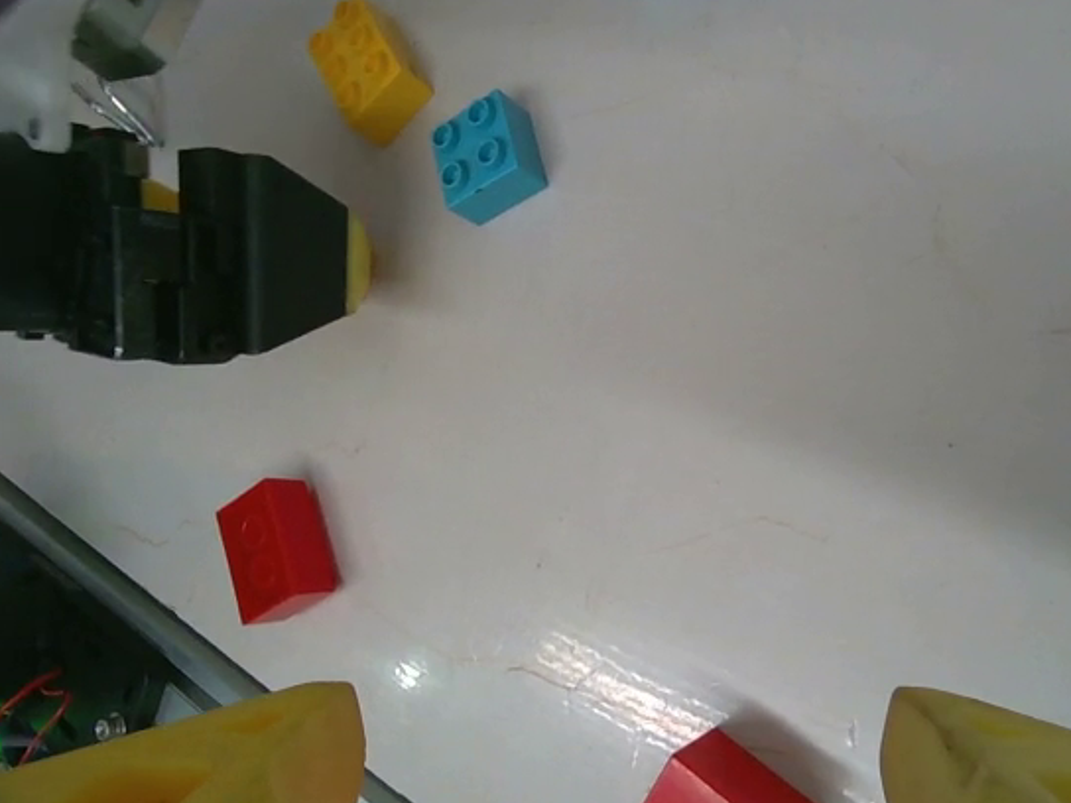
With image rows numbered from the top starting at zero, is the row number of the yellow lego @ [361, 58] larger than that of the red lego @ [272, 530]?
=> no
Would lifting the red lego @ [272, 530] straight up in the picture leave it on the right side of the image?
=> no
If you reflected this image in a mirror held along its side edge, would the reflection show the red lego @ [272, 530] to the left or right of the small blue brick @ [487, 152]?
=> right
